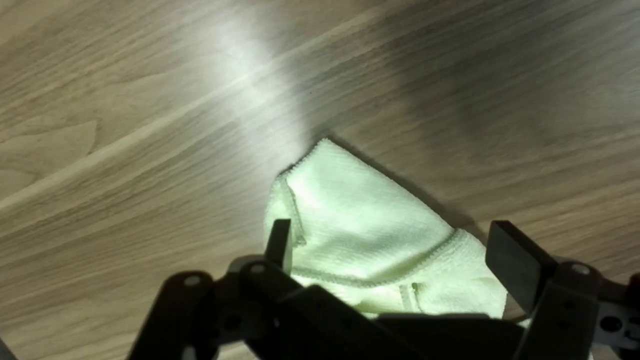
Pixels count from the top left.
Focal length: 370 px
> Find the depth of the point at x=196, y=43. I need it in m.
0.218 metres.
> Given the yellow-green towel @ x=365, y=230 and the point at x=192, y=286, return the one closer to the camera.
The point at x=192, y=286.
> How far is the yellow-green towel @ x=365, y=230 away from the point at x=379, y=227? I need it in m.
0.009 metres.
> Tell me the distance from the viewpoint to the point at x=155, y=175. I need it in m.
0.245 metres.
> For the point at x=312, y=65 and the point at x=606, y=282, which is farther from the camera?
The point at x=312, y=65.
> what is distance of the point at x=379, y=227 to the camera
I need it in m.
0.219 metres.
> the camera and the point at x=230, y=253 more than 0.38 metres apart? Answer yes or no.
No.
> distance the point at x=606, y=282 and the point at x=230, y=253
I need it in m.
0.210 metres.
